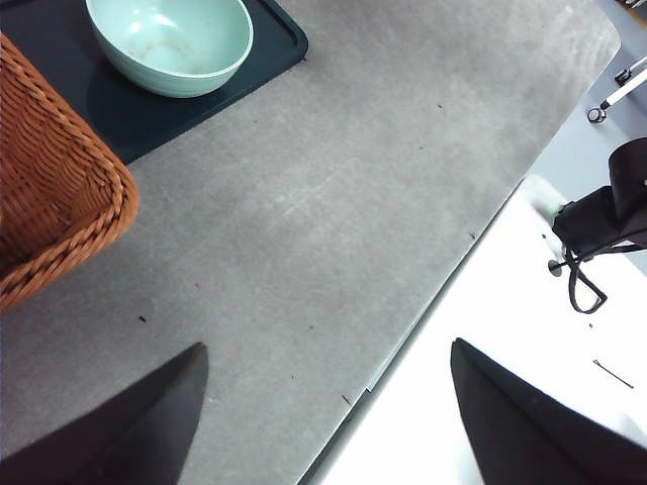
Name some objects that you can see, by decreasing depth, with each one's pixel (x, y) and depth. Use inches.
1. light green bowl: [176, 49]; 15.9 in
2. black tray: [57, 36]; 14.2 in
3. brown wicker basket: [65, 197]; 11.8 in

